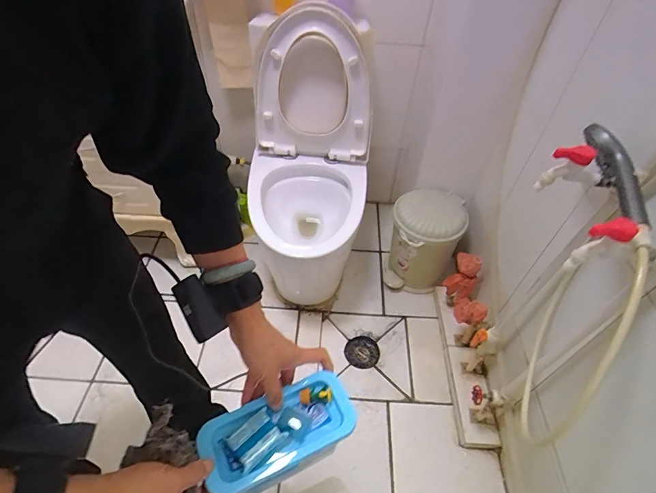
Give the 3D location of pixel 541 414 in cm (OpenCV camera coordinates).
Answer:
(48.9, 38.4, 87.1)

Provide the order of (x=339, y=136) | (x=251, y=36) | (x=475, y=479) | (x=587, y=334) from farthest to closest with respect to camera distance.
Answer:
(x=339, y=136), (x=251, y=36), (x=475, y=479), (x=587, y=334)

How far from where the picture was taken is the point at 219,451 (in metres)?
0.434

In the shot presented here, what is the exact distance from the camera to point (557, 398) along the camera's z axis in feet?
2.715

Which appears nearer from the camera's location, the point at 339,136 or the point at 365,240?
the point at 339,136

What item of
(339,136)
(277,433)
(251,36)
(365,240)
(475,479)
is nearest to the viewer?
(277,433)

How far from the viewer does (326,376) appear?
0.496 m

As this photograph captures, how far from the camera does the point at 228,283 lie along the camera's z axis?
424 millimetres

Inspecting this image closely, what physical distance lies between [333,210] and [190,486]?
1.011 metres

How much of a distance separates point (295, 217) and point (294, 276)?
0.216m

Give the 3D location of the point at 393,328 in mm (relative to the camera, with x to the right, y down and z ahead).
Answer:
(222, 280, 1292)

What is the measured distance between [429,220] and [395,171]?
0.497 metres

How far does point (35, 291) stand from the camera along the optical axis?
519 mm

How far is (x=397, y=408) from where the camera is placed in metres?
1.156

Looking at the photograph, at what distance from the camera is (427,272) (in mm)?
1455

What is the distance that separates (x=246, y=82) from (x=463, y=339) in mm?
1072

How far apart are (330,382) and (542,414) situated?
2.126ft

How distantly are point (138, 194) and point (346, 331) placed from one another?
2.664 ft

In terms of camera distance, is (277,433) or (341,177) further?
(341,177)

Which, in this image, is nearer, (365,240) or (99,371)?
(99,371)

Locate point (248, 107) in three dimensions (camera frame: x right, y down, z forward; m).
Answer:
(-0.256, -0.448, 1.225)

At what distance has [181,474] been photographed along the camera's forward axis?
1.234ft

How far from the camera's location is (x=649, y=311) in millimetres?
591
